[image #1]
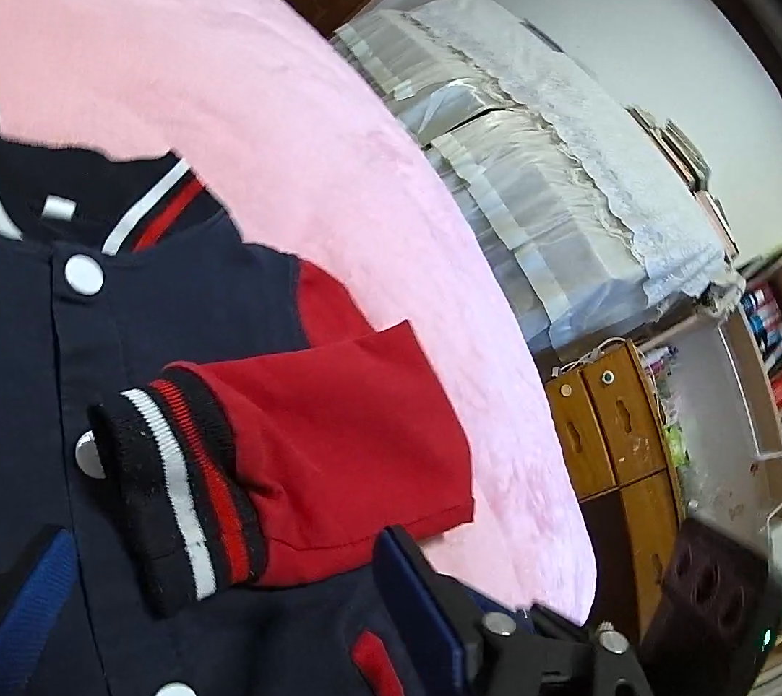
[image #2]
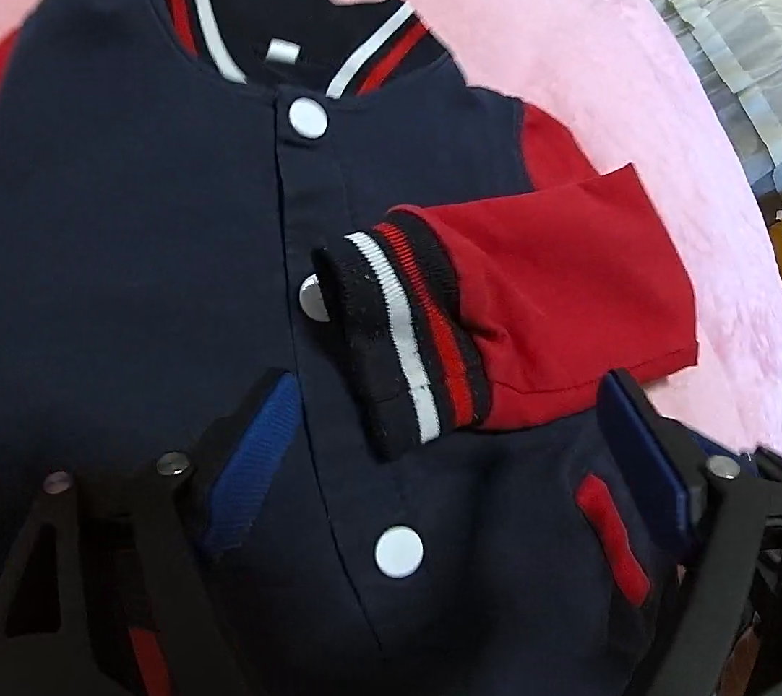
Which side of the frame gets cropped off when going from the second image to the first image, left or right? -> left
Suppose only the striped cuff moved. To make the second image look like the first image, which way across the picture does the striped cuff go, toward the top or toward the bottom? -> toward the bottom
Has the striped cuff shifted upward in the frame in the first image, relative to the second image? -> no
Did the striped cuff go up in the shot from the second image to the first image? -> no
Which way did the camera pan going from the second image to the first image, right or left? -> right
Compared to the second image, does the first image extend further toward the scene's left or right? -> right
